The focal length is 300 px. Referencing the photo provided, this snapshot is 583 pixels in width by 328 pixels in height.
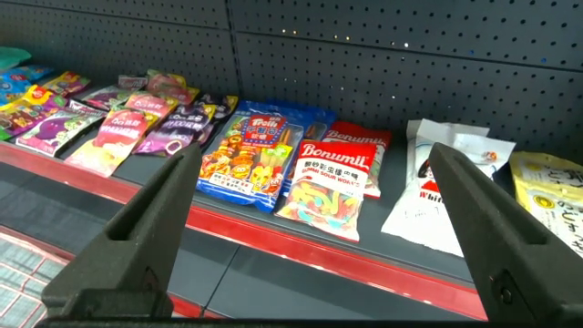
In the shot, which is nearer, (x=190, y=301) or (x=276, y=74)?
(x=276, y=74)

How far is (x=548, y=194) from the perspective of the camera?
0.464 metres

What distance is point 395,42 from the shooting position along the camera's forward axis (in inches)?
19.39

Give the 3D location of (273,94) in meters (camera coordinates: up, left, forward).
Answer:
(0.159, 0.037, 0.655)

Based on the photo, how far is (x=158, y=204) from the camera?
3.51 inches

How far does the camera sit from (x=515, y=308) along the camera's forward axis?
7.5 centimetres

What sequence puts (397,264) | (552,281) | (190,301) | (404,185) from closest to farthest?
(552,281) → (397,264) → (404,185) → (190,301)

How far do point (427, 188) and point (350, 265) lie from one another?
0.158 m

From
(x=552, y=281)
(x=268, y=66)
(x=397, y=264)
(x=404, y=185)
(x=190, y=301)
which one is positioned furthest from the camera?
(x=190, y=301)

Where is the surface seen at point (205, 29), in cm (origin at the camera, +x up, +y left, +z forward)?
(27.6, 17.2, 59.9)

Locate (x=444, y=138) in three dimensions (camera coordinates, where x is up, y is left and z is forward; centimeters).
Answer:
(4.5, -24.7, 48.1)

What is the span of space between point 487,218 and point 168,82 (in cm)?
76.4

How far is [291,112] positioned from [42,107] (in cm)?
58.9

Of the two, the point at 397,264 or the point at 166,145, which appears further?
the point at 166,145

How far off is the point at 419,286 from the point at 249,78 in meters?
0.503

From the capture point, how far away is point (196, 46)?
63.3cm

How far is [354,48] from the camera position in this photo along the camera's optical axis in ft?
1.715

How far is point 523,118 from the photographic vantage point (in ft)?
1.682

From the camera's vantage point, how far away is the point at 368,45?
51.2cm

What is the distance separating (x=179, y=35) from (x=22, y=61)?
0.579m

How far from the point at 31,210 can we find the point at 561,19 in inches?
54.23

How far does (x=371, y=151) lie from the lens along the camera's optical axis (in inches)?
19.78
